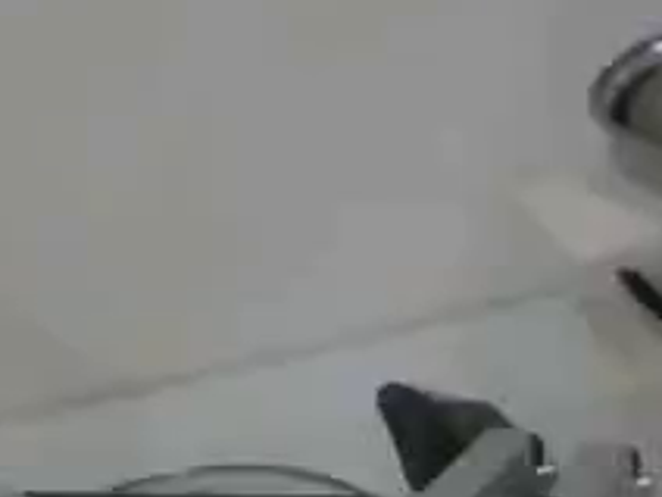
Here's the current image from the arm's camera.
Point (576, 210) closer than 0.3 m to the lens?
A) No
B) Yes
A
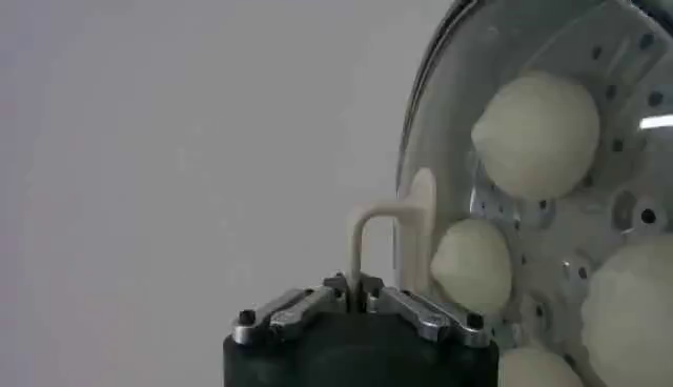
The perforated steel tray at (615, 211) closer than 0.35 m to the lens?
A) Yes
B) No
A
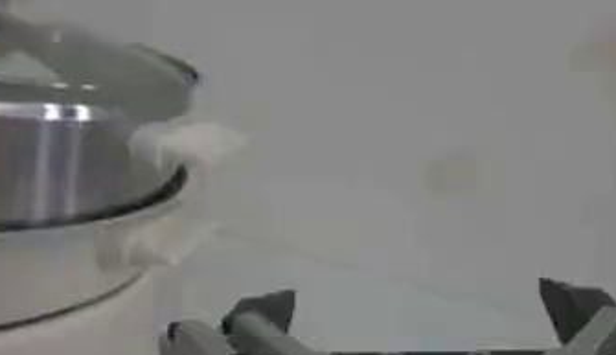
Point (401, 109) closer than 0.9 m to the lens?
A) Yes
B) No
A
